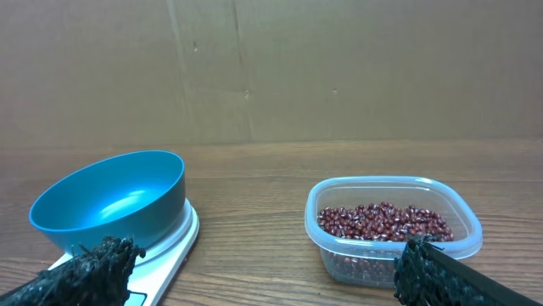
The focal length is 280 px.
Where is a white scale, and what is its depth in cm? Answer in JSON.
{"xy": [157, 267], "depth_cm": 30.7}
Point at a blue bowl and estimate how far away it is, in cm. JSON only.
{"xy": [117, 199], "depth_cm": 39.6}
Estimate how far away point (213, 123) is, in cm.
65.5
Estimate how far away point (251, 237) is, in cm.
36.5
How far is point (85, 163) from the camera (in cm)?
64.8
